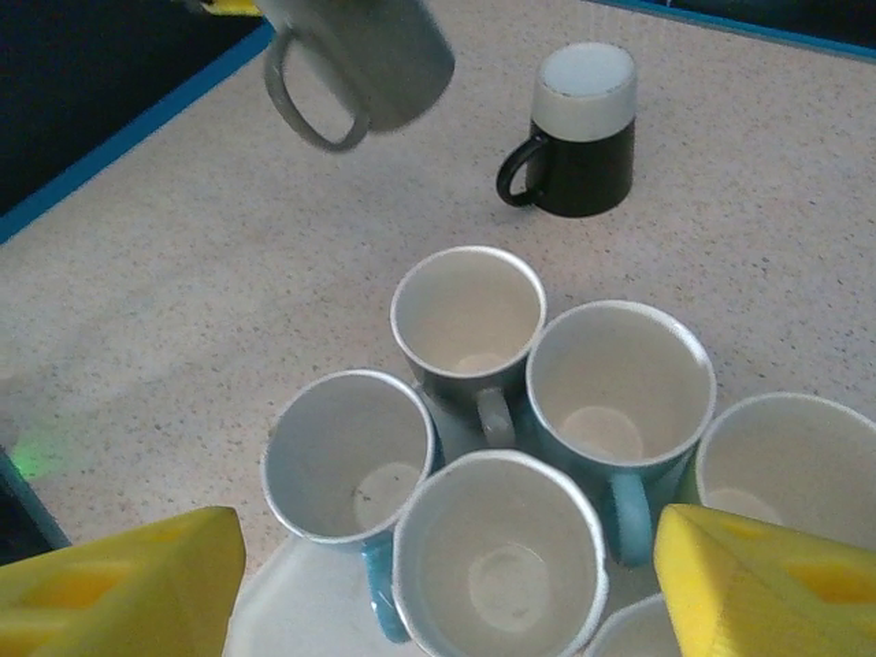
If a hook dragged the upside-down black mug @ (585, 130) horizontally until it reached the nearer side edge of the picture, would it move right or left?
Answer:
Right.
Splitting the picture with one vertical line so the upside-down black mug @ (585, 130) and the grey mug @ (359, 62) land on different sides, which side gets the grey mug @ (359, 62): right or left?
Answer:
Left.
